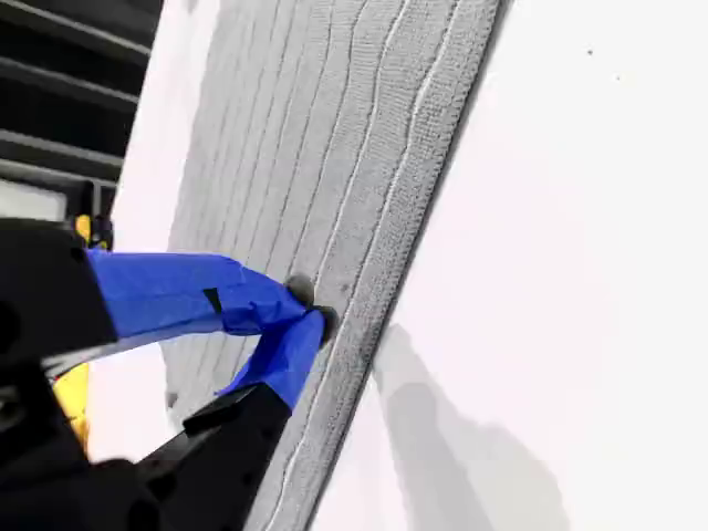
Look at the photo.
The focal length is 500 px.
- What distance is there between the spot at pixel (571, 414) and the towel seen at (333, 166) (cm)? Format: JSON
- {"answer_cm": 12.1}
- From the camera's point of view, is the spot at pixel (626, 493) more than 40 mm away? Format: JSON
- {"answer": true}
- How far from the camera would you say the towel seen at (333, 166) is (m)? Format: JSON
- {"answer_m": 0.187}
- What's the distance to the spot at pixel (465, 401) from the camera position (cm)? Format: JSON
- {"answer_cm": 12.0}
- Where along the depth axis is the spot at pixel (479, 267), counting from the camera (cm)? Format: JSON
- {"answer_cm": 12.0}
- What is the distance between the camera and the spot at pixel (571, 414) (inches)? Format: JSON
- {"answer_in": 3.9}
